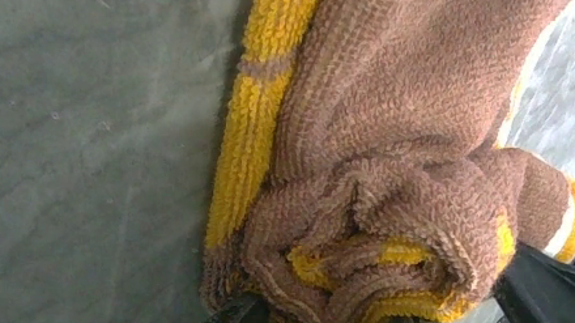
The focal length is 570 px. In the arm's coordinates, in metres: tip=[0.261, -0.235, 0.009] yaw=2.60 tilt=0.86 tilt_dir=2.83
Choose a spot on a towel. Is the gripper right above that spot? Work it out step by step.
Towel: at (378, 204)
Going straight down, the gripper lands at: (292, 259)
Error right in the image ≈ 0.001 m
Error up in the image ≈ 0.036 m
Image right, in the arm's axes = (cos(yaw), sin(yaw)) = (cos(2.60), sin(2.60)) = (-0.857, 0.516)
Image up, in the arm's axes = (-sin(yaw), cos(yaw)) = (-0.516, -0.857)
Move = error right × image right + error up × image up = 0.001 × (-0.857, 0.516) + 0.036 × (-0.516, -0.857) = (-0.019, -0.030) m
New position = tip + move = (0.261, -0.235) + (-0.019, -0.030) = (0.242, -0.265) m
Distance to move = √((-0.019)² + (-0.030)²) = 0.036 m
Lined up (within 0.02 m)? 0.036 ≥ 0.02, so no
